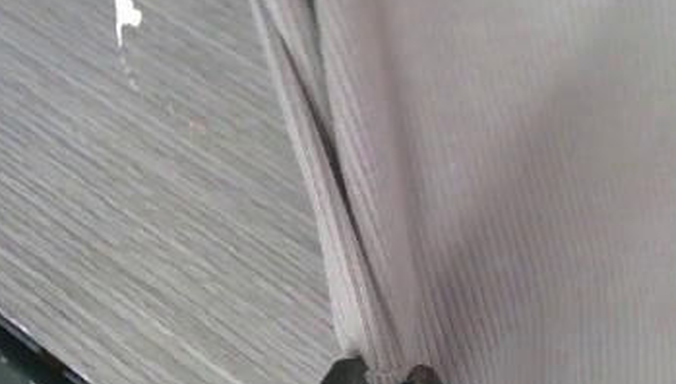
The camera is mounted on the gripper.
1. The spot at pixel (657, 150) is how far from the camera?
172 mm from the camera.
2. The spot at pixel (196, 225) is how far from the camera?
233 mm from the camera.
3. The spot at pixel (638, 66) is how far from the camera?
172 mm from the camera.
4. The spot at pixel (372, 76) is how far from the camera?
169 mm from the camera.
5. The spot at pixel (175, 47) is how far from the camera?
235 mm from the camera.
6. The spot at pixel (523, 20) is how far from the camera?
177 mm from the camera.
